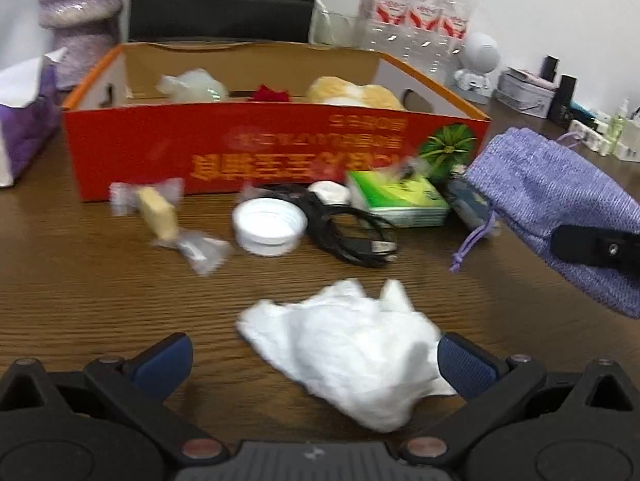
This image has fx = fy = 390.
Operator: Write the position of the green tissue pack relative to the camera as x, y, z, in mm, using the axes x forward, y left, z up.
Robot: (265, -56, 30)
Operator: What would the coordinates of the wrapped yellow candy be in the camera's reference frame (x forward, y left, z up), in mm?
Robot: (213, 94, 16)
